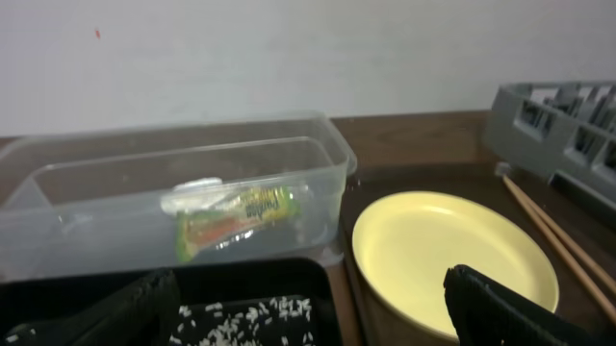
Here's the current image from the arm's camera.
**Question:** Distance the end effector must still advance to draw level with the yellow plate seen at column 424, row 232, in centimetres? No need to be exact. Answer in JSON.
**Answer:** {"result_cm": 21}

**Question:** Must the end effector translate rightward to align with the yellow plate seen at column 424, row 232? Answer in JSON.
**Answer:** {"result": true}

